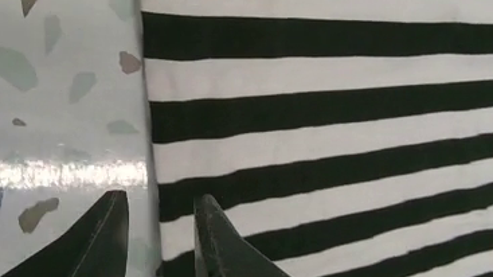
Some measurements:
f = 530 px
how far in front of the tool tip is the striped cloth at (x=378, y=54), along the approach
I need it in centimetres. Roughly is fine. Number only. 14
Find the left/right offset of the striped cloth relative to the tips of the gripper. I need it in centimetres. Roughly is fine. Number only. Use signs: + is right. 11
